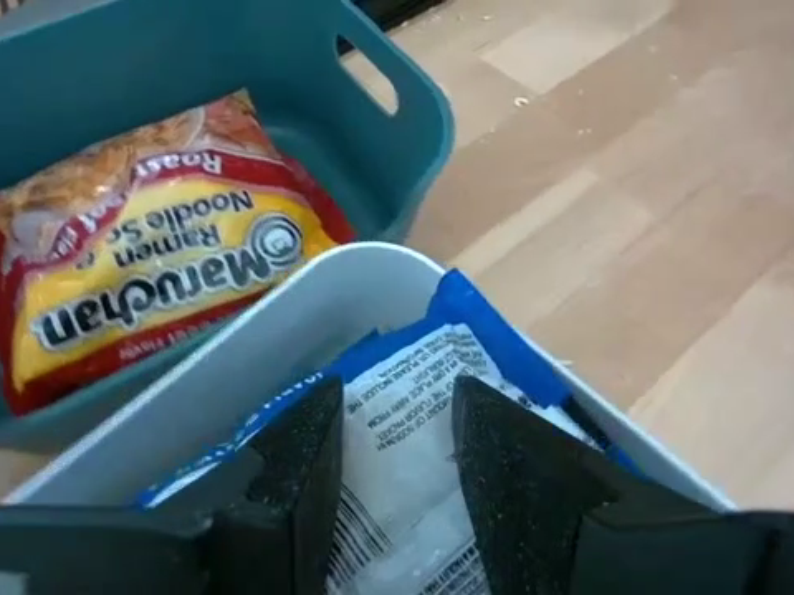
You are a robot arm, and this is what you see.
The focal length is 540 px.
* **hand lateral shift for the blue-and-white noodle packet located at [424, 397]:** right 5 mm
